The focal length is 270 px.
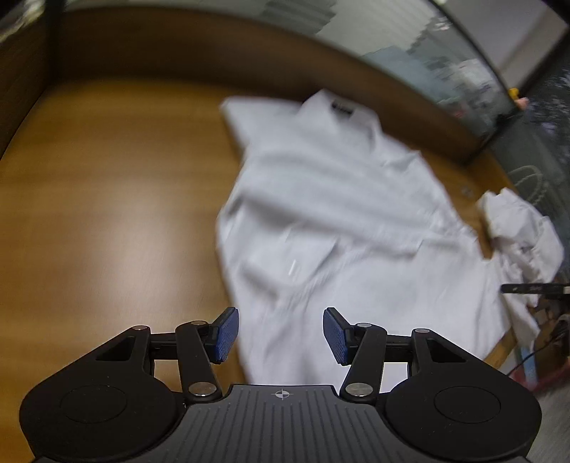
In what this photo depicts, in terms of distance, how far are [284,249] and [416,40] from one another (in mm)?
550

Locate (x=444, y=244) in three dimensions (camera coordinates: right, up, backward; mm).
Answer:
(283, 4, -409)

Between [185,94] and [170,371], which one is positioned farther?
[185,94]

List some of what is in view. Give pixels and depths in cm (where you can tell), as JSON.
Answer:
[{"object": "white collared shirt", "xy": [331, 213], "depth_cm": 31.4}, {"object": "crumpled garment", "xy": [520, 232]}, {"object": "wooden table", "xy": [106, 199], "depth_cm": 22.2}]

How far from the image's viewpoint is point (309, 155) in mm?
348

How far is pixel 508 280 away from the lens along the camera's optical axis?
49.5 centimetres

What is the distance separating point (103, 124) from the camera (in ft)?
0.858

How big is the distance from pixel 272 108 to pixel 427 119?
1.549ft

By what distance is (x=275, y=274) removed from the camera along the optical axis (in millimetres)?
246

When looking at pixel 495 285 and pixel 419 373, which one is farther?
pixel 495 285

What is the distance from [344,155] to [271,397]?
40.3 cm

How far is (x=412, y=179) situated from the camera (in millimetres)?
458

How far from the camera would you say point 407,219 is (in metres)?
0.386

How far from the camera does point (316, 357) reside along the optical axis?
0.232 meters

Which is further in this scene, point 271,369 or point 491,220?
point 491,220

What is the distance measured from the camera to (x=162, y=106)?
32.1cm

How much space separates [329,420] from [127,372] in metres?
0.059

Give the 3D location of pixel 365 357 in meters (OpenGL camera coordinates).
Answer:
(0.029, -0.040, -0.086)
